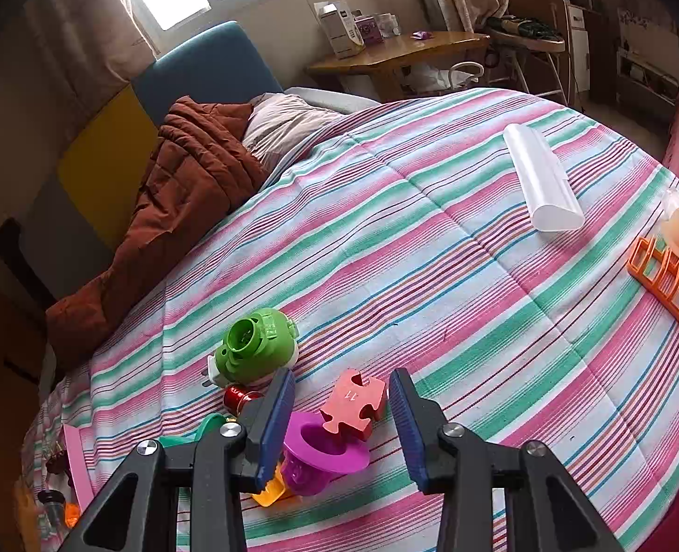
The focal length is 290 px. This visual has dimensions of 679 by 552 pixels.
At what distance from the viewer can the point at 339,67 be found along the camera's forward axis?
27.40 inches

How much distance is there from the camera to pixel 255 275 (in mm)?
287

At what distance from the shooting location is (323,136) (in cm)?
40.9

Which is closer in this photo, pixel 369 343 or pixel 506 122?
pixel 369 343

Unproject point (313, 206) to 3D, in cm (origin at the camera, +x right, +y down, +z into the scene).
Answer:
(-2.9, -7.6, 30.8)

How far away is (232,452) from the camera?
65 mm

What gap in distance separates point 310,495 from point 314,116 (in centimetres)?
52.5

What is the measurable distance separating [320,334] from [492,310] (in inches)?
5.11

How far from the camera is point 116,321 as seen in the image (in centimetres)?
33.0

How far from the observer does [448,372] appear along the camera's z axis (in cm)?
16.6

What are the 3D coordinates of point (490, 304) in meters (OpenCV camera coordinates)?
(0.105, 0.019, 0.180)

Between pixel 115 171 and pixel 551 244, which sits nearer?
pixel 551 244

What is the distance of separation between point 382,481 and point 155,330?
0.309m

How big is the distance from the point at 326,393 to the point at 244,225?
0.241 m

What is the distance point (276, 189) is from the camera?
0.363m

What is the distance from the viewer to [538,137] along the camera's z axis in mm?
231

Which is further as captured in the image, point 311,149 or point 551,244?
point 311,149

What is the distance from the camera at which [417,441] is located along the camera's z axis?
7.0cm

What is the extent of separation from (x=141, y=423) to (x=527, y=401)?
349 mm

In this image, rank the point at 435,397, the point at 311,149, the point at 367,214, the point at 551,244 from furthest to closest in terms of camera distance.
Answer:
the point at 311,149 → the point at 367,214 → the point at 551,244 → the point at 435,397

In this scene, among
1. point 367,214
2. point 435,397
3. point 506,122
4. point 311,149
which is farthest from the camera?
point 311,149

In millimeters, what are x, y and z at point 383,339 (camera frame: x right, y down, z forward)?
(31, 44, 197)

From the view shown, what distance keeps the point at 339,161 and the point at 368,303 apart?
217 mm
